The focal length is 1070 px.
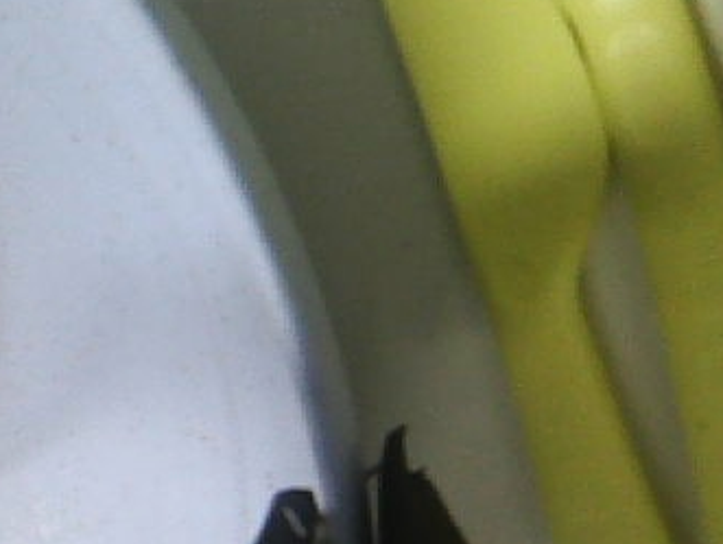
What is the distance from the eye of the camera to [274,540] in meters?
0.101

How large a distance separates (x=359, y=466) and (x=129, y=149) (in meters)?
0.054

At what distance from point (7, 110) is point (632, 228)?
0.085 m

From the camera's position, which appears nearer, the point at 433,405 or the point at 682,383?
the point at 682,383

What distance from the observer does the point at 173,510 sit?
14.8cm

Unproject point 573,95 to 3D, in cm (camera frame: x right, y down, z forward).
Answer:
(2.5, -2.1, 12.8)

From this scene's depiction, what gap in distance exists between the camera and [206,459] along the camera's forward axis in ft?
0.471

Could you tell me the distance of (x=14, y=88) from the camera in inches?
5.74

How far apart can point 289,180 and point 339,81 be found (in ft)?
0.052

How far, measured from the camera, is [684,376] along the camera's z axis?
0.415 ft

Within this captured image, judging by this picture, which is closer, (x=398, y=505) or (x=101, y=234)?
(x=398, y=505)

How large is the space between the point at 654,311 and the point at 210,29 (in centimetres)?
7.4

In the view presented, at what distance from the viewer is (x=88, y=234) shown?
0.146 metres

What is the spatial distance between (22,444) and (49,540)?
0.015 meters

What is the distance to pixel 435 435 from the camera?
0.483ft

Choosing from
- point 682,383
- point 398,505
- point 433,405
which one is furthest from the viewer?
point 433,405

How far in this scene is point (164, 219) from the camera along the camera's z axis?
139mm

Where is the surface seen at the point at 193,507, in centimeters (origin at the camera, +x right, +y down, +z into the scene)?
(-2.3, 3.2, 14.6)

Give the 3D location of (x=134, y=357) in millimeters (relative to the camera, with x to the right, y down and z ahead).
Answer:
(-31, 12, 146)

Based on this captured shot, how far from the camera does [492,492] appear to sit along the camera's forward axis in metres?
0.144

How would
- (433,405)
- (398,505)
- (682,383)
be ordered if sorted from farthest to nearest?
1. (433,405)
2. (682,383)
3. (398,505)

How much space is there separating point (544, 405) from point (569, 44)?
44 mm
